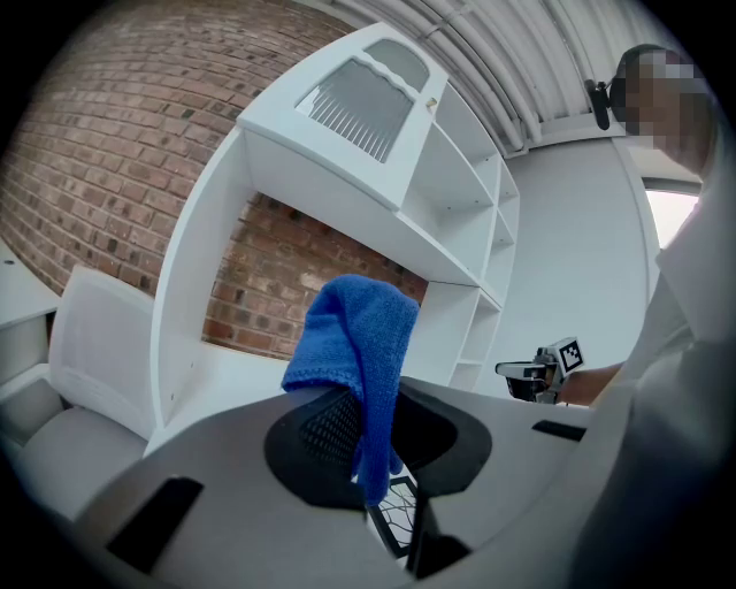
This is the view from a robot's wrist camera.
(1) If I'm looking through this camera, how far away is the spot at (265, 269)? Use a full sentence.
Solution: The spot at (265, 269) appears at a camera distance of 47.6 centimetres.
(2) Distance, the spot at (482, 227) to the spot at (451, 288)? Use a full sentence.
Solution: The distance separating the spot at (482, 227) and the spot at (451, 288) is roughly 25.9 centimetres.
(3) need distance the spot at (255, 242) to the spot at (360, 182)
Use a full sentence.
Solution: As the crow flies, the spot at (255, 242) to the spot at (360, 182) is 37.9 centimetres.
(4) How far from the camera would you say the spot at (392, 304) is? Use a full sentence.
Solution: The photo places the spot at (392, 304) at a depth of 9.7 centimetres.
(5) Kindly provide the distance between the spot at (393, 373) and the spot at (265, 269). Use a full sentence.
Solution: The straight-line distance between the spot at (393, 373) and the spot at (265, 269) is 52.4 centimetres.
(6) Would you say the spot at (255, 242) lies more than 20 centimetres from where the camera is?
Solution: Yes
